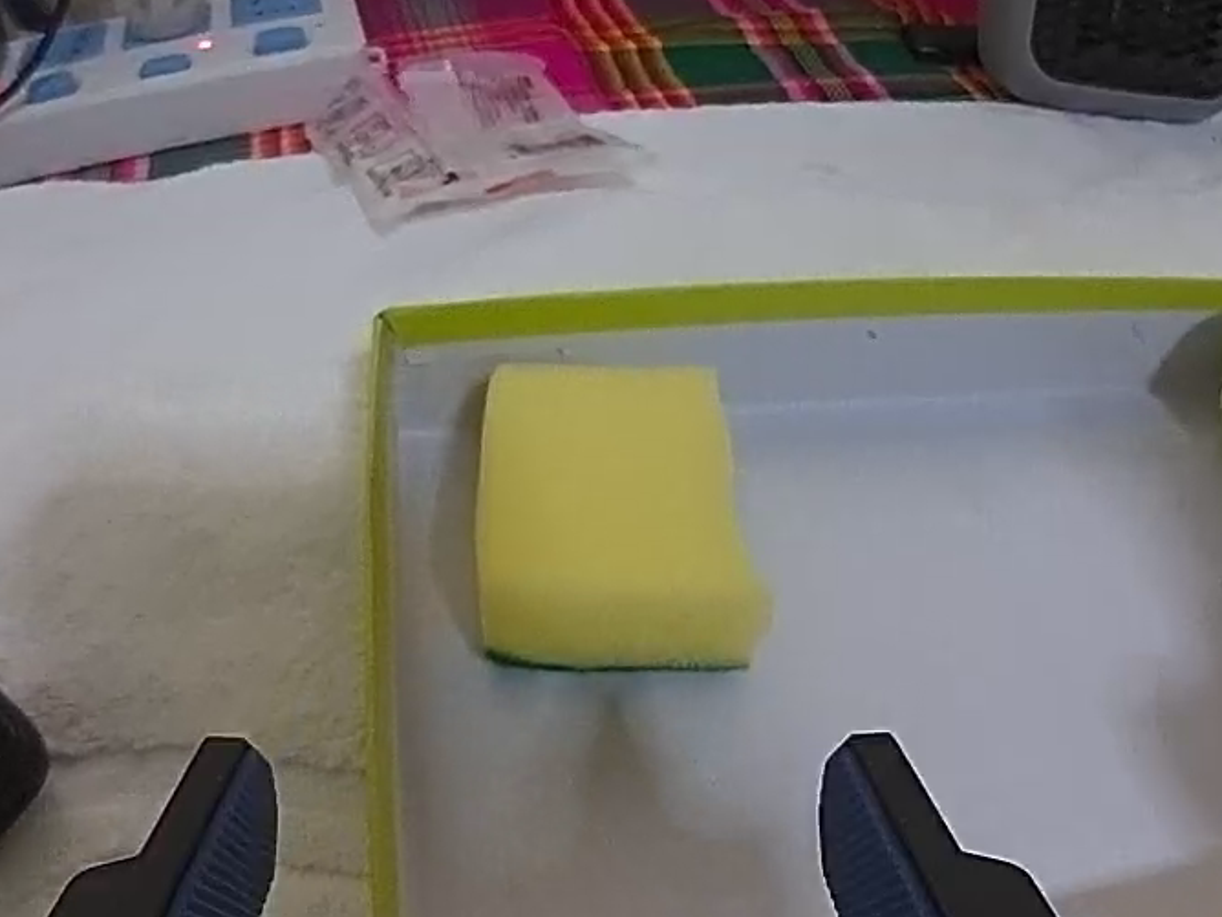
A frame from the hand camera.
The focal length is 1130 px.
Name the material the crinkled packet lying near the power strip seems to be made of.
Thin clear plastic

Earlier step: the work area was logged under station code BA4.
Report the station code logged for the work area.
The work area was logged under station code BA4.

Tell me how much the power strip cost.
The photo can't show what the power strip cost, so I can't tell.

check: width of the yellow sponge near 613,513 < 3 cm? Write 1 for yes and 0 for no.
0

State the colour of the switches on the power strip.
Blue

